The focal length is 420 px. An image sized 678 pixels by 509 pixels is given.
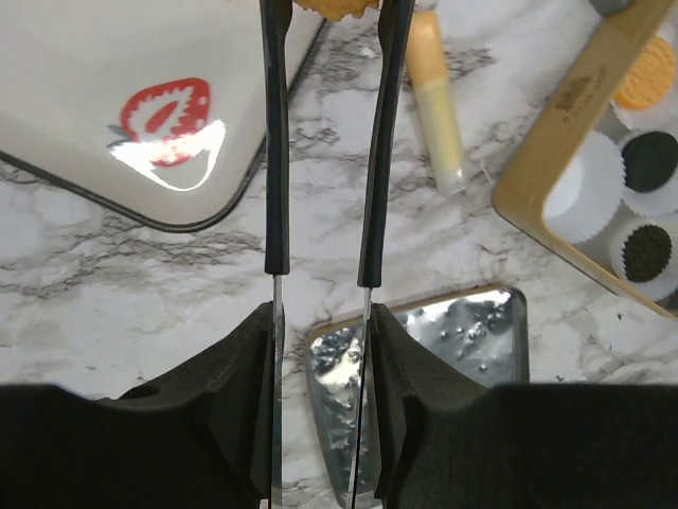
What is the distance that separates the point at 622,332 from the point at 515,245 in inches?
6.06

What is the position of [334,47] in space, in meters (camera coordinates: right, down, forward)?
(-0.005, -0.135, 0.262)

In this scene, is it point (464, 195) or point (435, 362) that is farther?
point (464, 195)

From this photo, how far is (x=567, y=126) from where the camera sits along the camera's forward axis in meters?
0.269

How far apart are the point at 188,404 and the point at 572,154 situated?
268 mm

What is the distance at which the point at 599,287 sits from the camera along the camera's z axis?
36.1 centimetres

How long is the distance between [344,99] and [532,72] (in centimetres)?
13.7

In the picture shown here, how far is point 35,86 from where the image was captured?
234 millimetres

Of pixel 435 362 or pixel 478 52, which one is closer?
pixel 435 362

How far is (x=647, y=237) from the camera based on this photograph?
340mm

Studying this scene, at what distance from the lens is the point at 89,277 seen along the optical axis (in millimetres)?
274

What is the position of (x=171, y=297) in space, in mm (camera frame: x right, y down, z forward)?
(-120, 26, 289)

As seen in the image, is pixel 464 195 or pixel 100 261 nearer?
pixel 100 261

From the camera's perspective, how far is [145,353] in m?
0.297

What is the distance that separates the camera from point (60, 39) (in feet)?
0.754

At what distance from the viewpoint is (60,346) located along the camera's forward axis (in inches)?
11.16

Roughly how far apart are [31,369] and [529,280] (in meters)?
0.380
